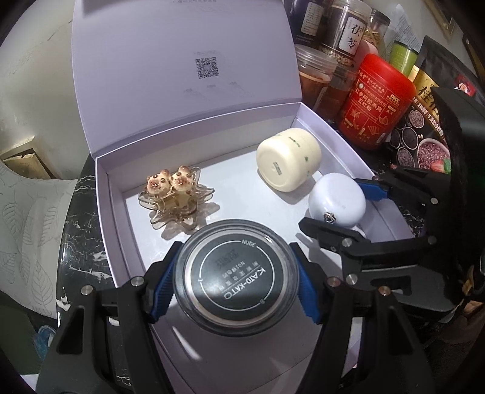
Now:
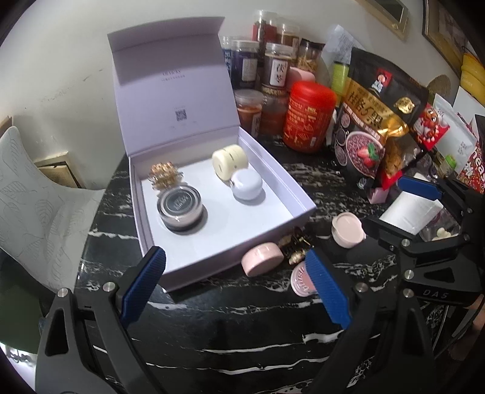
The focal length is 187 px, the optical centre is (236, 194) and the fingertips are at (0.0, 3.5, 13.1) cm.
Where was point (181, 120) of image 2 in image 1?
[207, 78]
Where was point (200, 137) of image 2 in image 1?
[241, 115]
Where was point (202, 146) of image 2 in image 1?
[242, 130]
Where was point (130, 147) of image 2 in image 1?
[97, 138]
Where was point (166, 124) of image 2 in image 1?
[179, 83]
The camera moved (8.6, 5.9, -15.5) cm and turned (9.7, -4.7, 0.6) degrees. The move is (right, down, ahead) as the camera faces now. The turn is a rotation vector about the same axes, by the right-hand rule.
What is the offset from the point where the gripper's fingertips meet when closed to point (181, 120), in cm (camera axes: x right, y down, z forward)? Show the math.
Same point in image 1: (207, 78)
Lens distortion: too large to triangulate
Estimated depth ≈ 30.6 cm
Right of the camera ≈ -9.9 cm
Down from the camera ≈ -13.3 cm
From the fingertips = (right, down, depth) - fingertips = (-9.9, -13.3, 30.6) - (0.0, 3.5, 13.1) = (-9.9, -16.8, 17.5) cm
Is that point where the fingertips would close? no
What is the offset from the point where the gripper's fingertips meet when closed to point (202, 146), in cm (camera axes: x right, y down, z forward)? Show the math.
Same point in image 1: (242, 130)
Lens distortion: small
Corrected for the turn = (242, 130) rotated by (-9.7, 4.7, -0.6) degrees = (256, 163)
Disparity in x = 256 - 202 = 54 px
Pixels from centre = 256 - 236 = 20 px
Depth = (focal length × move right - pixels from centre × move ahead) / disparity = (187 × 8.6 - 20 × (-15.5)) / 54 = (1608.2 - (-310)) / 54 = 1918.2 / 54 = 35.5 cm
Right of the camera ≈ -6.7 cm
Down from the camera ≈ -9.5 cm
From the fingertips = (right, down, depth) - fingertips = (-6.7, -9.5, 35.5) - (0.0, 3.5, 13.1) = (-6.7, -13.0, 22.4) cm
Is that point where the fingertips would close? no
